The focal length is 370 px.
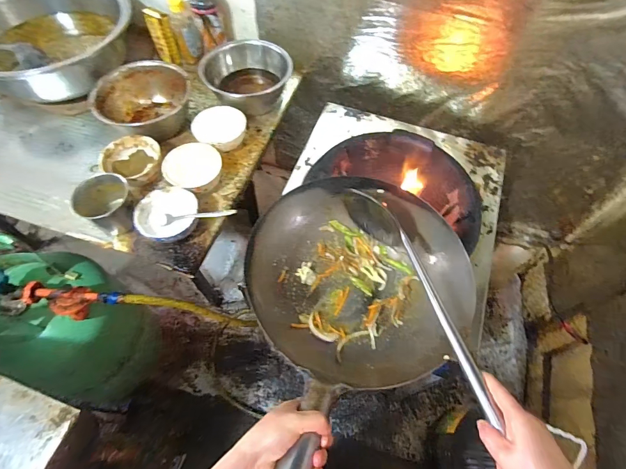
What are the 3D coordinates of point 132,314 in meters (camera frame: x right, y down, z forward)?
(-0.498, 0.220, 1.038)

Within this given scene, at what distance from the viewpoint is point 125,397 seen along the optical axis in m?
1.10

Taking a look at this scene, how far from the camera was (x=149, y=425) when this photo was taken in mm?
1130

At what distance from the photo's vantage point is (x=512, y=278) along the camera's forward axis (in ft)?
4.23

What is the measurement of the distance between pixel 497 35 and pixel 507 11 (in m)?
0.04

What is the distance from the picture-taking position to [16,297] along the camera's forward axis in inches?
31.16

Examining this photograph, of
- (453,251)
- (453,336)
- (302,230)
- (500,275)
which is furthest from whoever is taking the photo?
(500,275)

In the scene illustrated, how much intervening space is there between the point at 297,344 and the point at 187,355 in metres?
0.86

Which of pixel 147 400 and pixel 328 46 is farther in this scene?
pixel 147 400

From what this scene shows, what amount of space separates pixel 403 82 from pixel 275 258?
1.862ft

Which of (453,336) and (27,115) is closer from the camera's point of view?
(453,336)

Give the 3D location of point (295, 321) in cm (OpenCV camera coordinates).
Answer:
(-2.7, 13.4, 56.3)

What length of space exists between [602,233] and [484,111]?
1.662 feet

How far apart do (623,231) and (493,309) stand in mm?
521

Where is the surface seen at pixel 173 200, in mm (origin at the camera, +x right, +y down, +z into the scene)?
(-264, -65, 712)

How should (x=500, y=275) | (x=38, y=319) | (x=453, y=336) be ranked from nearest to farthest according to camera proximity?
(x=453, y=336) → (x=38, y=319) → (x=500, y=275)

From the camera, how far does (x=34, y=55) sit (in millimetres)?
861

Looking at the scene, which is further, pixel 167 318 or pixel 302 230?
pixel 167 318

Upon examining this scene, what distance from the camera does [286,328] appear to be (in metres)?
0.54

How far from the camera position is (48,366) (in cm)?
86.4

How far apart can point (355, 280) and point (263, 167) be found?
760 millimetres

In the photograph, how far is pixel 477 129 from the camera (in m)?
0.92

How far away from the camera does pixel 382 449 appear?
45.16 inches
